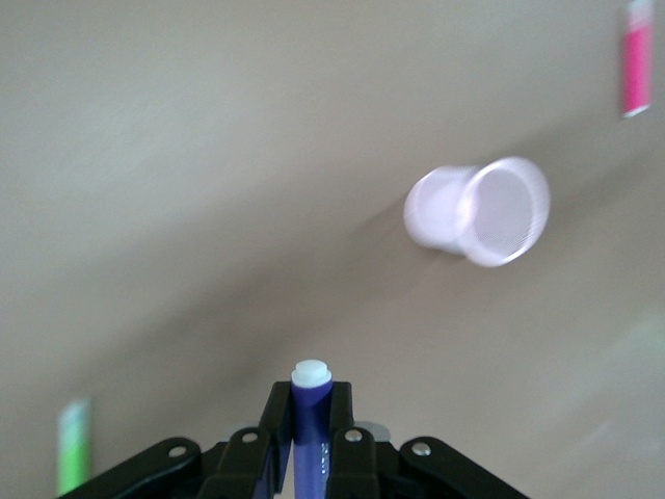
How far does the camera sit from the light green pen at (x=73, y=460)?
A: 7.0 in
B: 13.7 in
B

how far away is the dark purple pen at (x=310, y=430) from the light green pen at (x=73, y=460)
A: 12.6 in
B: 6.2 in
A

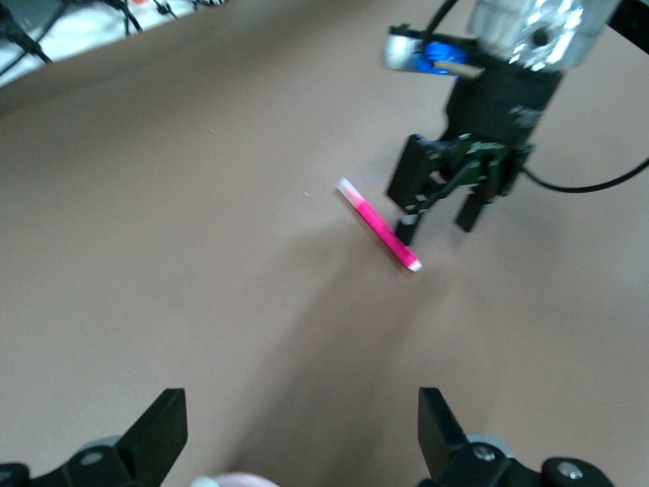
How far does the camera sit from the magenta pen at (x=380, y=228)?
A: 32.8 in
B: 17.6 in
B

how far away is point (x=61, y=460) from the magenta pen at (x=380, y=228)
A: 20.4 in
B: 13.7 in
B

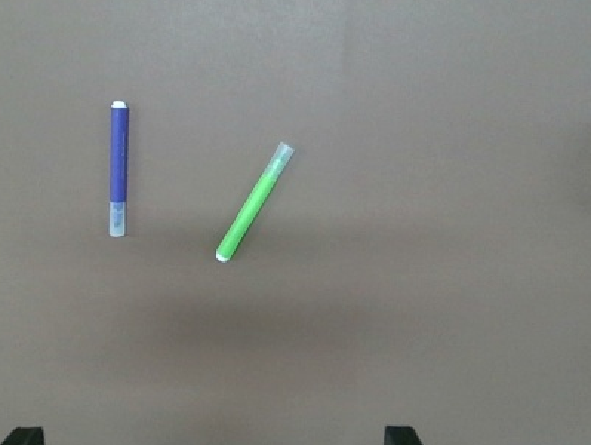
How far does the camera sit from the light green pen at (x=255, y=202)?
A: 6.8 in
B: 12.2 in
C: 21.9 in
C

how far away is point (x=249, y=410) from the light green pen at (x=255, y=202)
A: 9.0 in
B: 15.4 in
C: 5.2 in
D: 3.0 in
A

